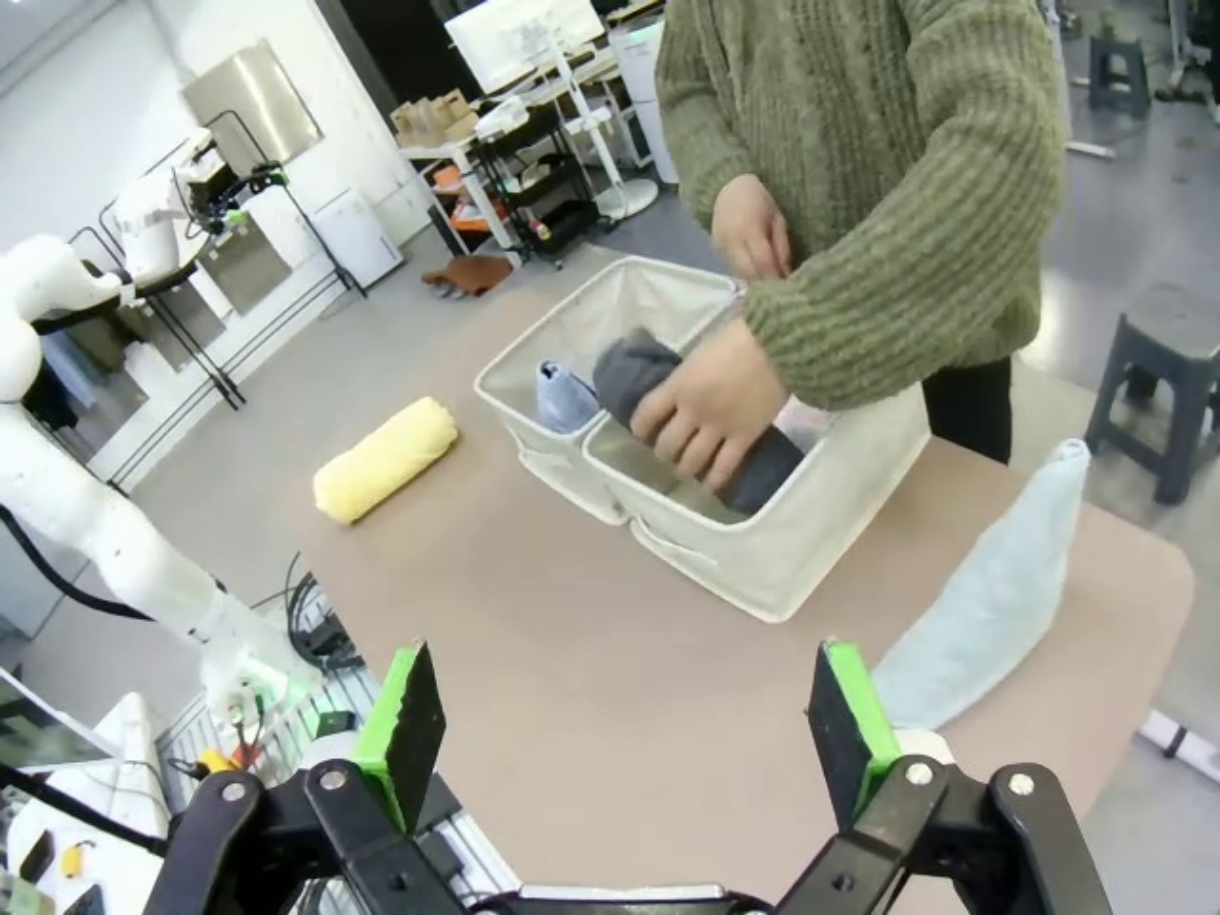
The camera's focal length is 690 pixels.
For the yellow roll and the pale grey-blue cone to be equally far from the camera by moving only the pale grey-blue cone, should the pale grey-blue cone go toward the camera or away from the camera?
Away from the camera.

Which way, right or left in the camera view, would the pale grey-blue cone need to slide to close the horizontal gap with the yellow roll?
Left.

In a photo editor, should I drag the yellow roll left or right to bring it horizontally closer to the pale grey-blue cone?
Right.

In 'the pale grey-blue cone is ___ the camera than the yellow roll', which phrase, farther from or closer to, would make the sentence right?
Closer to.

